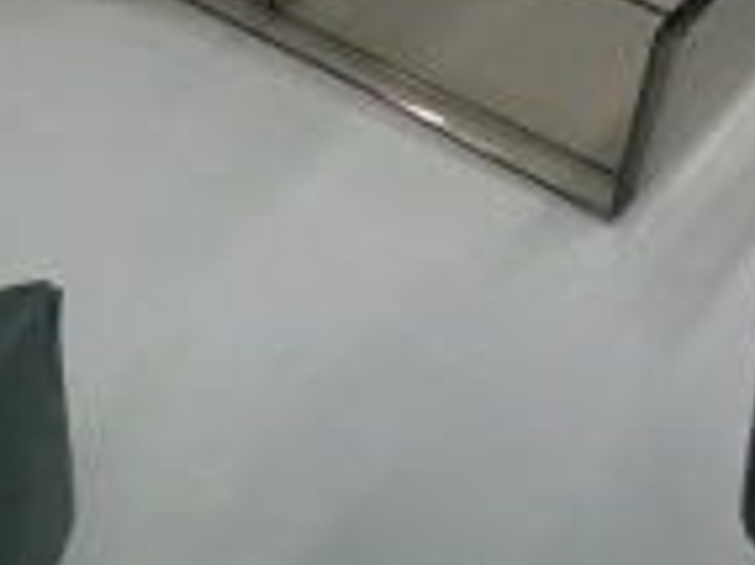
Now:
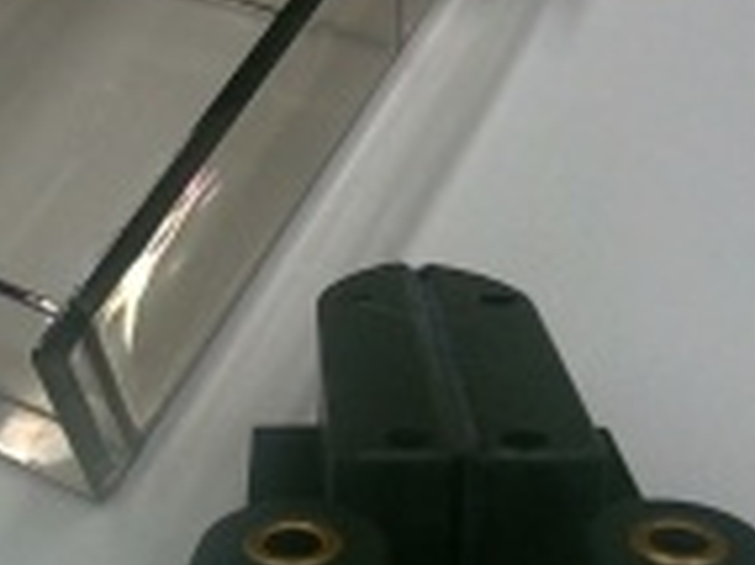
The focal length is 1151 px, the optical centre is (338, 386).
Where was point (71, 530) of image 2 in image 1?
[581, 238]
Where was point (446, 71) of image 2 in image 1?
out of view
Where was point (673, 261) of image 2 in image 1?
out of view
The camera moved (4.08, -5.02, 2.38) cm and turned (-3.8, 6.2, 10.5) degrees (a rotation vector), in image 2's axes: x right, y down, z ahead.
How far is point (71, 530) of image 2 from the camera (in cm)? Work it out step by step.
Match in image 1: (581, 238)
Lens distortion: small
Corrected for the turn = (581, 238) rotated by (3.8, -6.2, -10.5) degrees = (418, 132)
Parallax in y = 132 − 530 = -398 px
Pixels from centre = 132 − 386 = -254 px
Depth = (focal length × move down − pixels from centre × move ahead) / parallax = (1151 × (-5.02) − (-254) × 2.38) / (-398) = (-5778.02 − (-604.52)) / (-398) = -5173.5 / (-398) = 13.0 cm
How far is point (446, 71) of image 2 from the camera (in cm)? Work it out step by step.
Match in image 1: out of view, so can't triangulate
Depth ≈ 16.3 cm
